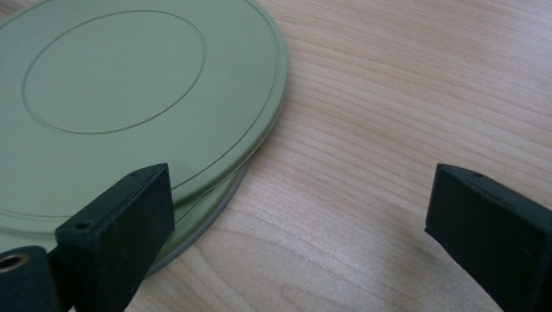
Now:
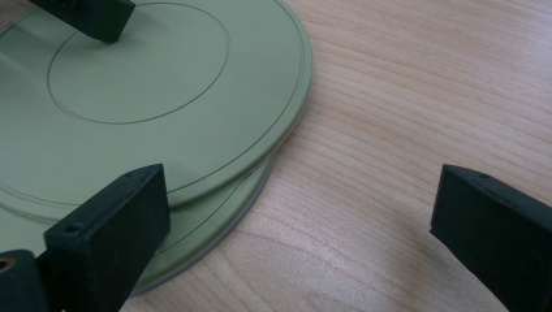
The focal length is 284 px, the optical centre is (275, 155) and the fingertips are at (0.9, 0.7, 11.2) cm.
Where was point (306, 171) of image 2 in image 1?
[282, 168]
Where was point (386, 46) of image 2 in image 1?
[361, 43]
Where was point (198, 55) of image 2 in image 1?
[174, 57]
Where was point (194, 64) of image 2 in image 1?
[170, 66]
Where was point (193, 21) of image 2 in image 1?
[167, 26]
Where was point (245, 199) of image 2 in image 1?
[220, 196]
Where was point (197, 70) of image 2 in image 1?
[173, 72]
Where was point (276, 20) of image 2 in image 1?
[251, 20]
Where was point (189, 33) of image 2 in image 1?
[166, 35]
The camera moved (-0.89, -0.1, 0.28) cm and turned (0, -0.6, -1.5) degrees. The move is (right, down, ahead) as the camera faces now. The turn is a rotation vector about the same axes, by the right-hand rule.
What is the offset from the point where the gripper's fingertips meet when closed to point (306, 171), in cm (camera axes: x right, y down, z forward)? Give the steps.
Same point in image 1: (282, 168)
Lens distortion: small
With the camera's turn undone = (282, 168) rotated by (0, 0.6, 1.5) degrees = (285, 168)
Shift in x = 285 - 306 = -21 px
Pixels from centre = 285 - 275 = 10 px
Depth = (focal length * move right - pixels from centre * move ahead) / shift = (284 * (-0.89) - 10 * 0.28) / (-21) = (-252.76 - 2.8) / (-21) = -255.56 / (-21) = 12.2 cm
Right of the camera = (x - centre x) * depth / focal length = (306 - 275) * 12.2 / 284 = 1.3 cm
Down from the camera = (y - centre y) * depth / focal length = (171 - 155) * 12.2 / 284 = 0.7 cm
From the fingertips = (right, down, depth) - fingertips = (1.3, 0.7, 12.2) - (0.9, 0.7, 11.2) = (0.4, 0.0, 1.0) cm
Between the fingers? maybe
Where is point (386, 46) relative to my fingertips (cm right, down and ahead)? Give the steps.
Same point in image 1: (361, 43)
Lens distortion: small
With the camera's turn undone = (361, 43) rotated by (0, 0.6, 1.5) degrees = (367, 45)
Shift in x = 367 - 386 = -19 px
Pixels from centre = 367 - 275 = 92 px
Depth = (focal length * move right - pixels from centre * move ahead) / shift = (284 * (-0.89) - 92 * 0.28) / (-19) = (-252.76 - 25.76) / (-19) = -278.52 / (-19) = 14.7 cm
Right of the camera = (x - centre x) * depth / focal length = (386 - 275) * 14.7 / 284 = 5.7 cm
Down from the camera = (y - centre y) * depth / focal length = (46 - 155) * 14.7 / 284 = -5.6 cm
From the fingertips = (right, down, depth) - fingertips = (5.7, -5.6, 14.7) - (0.9, 0.7, 11.2) = (4.8, -6.3, 3.5) cm
Between the fingers? no
